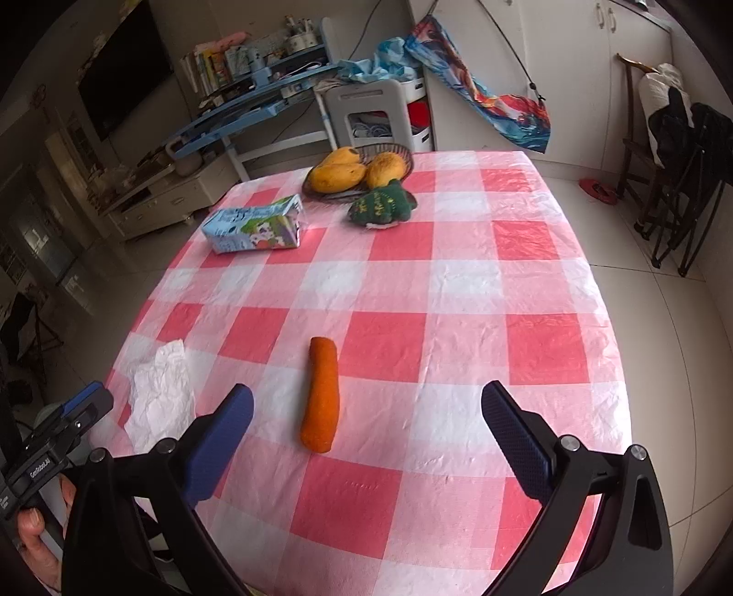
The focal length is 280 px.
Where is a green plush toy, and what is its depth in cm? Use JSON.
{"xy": [390, 203], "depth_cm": 25.7}
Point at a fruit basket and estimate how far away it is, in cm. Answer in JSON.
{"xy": [367, 151], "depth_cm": 35.5}
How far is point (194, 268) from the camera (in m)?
0.317
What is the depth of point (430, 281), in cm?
21.7
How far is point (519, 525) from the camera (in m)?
0.097
